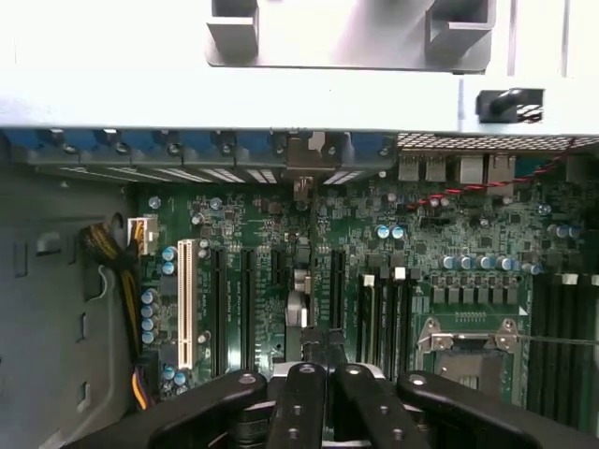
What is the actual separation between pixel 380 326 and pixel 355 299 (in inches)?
0.98

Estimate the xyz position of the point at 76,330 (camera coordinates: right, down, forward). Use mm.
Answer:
(-117, 53, 191)

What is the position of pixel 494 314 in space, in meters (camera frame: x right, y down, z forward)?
(0.138, 0.060, 0.257)

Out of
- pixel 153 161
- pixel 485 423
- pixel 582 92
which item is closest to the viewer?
pixel 485 423

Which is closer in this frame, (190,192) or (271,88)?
(271,88)

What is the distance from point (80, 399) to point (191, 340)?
6.7cm

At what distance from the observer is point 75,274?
0.189 m

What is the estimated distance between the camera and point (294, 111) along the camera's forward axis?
0.102 meters

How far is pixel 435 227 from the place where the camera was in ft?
0.831

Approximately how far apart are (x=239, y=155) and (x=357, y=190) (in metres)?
0.128

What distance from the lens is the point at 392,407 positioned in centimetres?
8.5

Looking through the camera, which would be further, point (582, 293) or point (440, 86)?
point (582, 293)

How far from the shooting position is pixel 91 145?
0.133 metres

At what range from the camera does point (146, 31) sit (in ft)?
0.856

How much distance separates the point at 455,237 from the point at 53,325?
0.243 meters

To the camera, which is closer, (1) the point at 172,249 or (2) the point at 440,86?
(2) the point at 440,86

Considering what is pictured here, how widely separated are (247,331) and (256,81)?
190mm

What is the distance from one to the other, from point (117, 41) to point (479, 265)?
0.979 ft

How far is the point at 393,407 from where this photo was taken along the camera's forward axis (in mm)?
85

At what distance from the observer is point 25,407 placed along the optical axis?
157mm

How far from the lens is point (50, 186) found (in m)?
0.167

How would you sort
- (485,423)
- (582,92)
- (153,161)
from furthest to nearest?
1. (153,161)
2. (582,92)
3. (485,423)

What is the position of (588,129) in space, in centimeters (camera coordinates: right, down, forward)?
(8.3, -2.8, 10.4)
